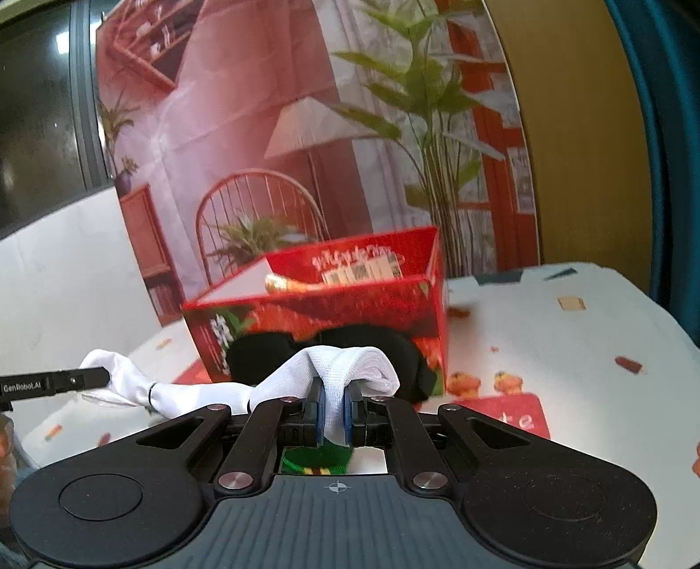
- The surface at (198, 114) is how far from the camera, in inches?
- Somewhere near 31.2 inches.
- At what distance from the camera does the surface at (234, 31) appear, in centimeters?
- Estimated at 67.4 centimeters.
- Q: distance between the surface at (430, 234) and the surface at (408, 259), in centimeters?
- Somewhere around 5.4 centimeters.
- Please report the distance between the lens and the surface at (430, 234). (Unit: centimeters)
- I'd say 49.5 centimeters.
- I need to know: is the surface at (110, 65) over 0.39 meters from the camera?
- yes
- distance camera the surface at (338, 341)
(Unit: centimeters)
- Approximately 32.5 centimeters.
